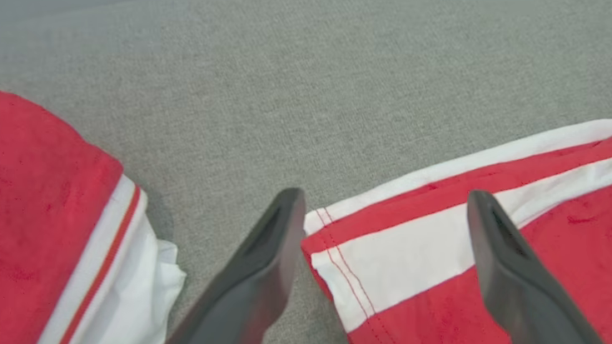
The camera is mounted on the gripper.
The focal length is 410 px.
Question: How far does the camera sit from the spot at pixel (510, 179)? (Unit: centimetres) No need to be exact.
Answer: 24 centimetres

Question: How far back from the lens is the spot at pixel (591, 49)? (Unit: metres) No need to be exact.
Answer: 0.31 metres

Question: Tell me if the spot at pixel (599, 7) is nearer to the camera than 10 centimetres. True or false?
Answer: false

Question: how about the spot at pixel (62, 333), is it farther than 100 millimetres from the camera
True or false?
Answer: true

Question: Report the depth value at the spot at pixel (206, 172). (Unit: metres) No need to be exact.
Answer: 0.26 metres

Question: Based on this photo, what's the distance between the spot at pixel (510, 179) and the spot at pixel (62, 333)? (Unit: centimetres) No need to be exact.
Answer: 24 centimetres

